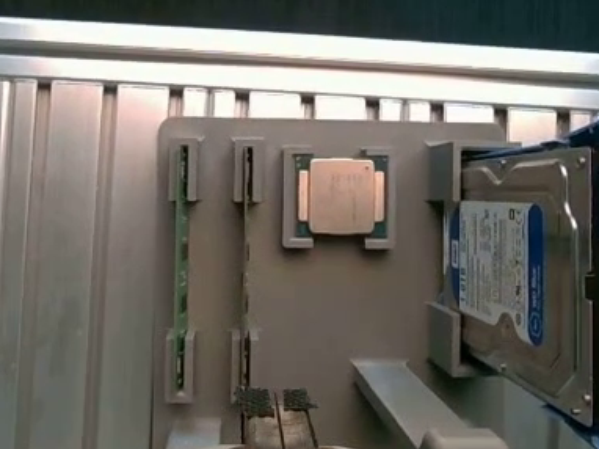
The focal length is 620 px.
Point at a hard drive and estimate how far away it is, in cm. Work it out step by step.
Location: (548, 286)
Edge pixels: (544, 148), (547, 401)
Span in pixels = sqrt((547 - 544)**2 + (401 - 148)**2) = 253 px
Real span ~ 10.2 cm
Depth = focal length * real span / span in pixels = 620 * 10.2 / 253 = 25.0 cm
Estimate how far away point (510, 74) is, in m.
0.383
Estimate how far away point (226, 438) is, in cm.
35.2
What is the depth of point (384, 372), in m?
0.344
